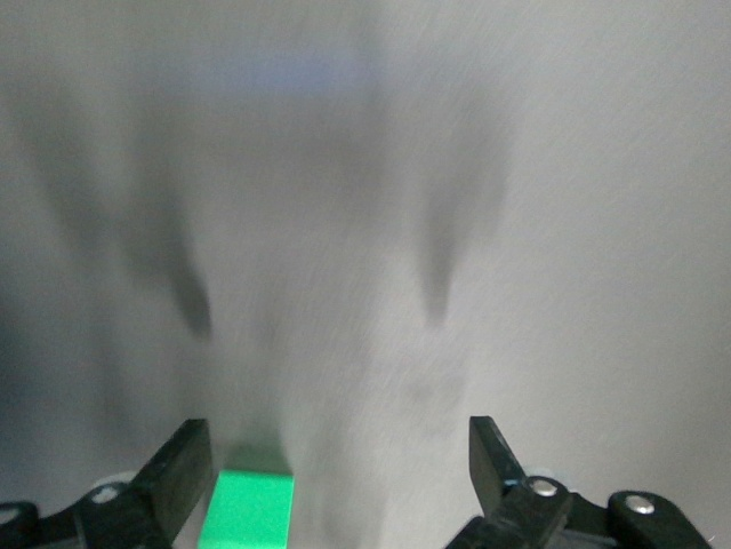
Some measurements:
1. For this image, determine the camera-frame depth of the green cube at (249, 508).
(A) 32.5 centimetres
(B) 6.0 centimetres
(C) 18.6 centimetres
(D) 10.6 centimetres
(C)
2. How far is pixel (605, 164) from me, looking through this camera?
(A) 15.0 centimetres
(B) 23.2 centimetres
(A)
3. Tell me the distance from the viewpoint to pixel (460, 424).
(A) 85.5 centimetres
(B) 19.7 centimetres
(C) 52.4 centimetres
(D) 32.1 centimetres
(B)
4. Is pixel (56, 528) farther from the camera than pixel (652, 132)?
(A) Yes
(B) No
(B)
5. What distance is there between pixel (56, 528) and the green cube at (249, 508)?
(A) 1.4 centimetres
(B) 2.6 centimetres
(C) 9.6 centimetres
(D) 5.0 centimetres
(C)
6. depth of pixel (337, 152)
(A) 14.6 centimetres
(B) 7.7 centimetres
(A)
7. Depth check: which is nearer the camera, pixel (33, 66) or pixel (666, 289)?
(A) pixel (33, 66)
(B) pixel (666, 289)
(A)
